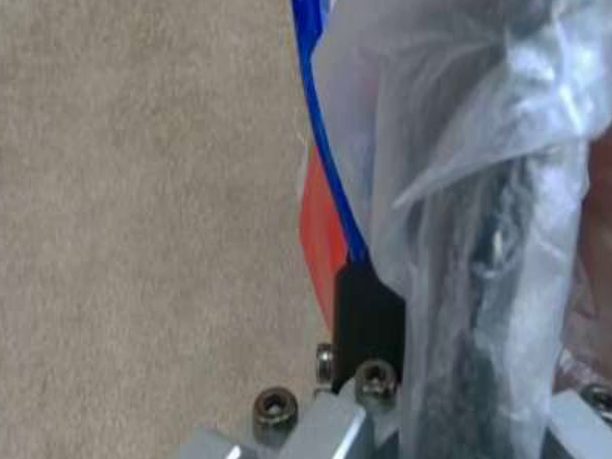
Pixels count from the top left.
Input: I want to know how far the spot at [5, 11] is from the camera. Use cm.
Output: 42.7 cm or so.
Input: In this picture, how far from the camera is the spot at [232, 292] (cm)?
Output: Somewhere near 43.9 cm.
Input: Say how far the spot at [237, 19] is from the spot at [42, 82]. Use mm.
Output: Somewhere around 162 mm.
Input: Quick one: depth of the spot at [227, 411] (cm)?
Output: 43.1 cm.
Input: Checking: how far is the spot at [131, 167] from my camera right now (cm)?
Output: 43.4 cm.
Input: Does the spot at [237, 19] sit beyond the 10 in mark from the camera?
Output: yep
